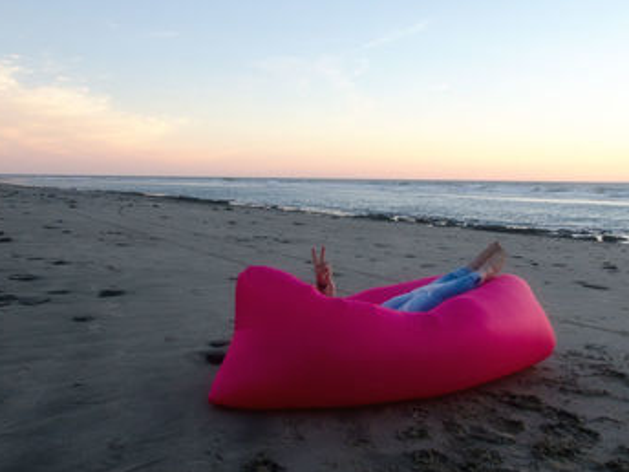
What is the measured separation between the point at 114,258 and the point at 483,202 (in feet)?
76.4

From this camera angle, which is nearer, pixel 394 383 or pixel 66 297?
pixel 394 383

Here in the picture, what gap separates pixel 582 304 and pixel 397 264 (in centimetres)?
230

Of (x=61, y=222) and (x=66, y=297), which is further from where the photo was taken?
(x=61, y=222)

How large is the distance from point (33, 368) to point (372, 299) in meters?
2.10

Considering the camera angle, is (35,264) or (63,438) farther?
(35,264)

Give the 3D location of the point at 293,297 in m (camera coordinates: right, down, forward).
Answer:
(-0.10, 0.26, 2.32)

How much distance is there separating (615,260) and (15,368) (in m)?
8.05

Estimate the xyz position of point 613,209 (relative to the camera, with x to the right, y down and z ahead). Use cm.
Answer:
(1108, -100, 2183)

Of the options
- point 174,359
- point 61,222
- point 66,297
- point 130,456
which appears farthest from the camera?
point 61,222

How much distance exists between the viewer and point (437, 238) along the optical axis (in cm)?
1031

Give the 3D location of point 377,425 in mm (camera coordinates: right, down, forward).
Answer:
(254, 788, 2291)

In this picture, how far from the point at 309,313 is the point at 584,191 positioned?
4489 cm

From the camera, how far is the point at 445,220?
50.5 feet

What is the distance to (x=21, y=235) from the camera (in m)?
6.78

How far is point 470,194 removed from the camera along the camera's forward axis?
35.8 meters

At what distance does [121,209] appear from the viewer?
42.8 feet

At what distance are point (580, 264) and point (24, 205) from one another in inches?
446

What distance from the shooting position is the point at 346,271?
6.16m

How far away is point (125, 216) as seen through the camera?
1098cm

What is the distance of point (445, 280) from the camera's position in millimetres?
3399

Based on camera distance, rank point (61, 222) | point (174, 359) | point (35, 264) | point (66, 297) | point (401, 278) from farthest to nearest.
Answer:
point (61, 222)
point (401, 278)
point (35, 264)
point (66, 297)
point (174, 359)

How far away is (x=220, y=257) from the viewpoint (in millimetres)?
6451
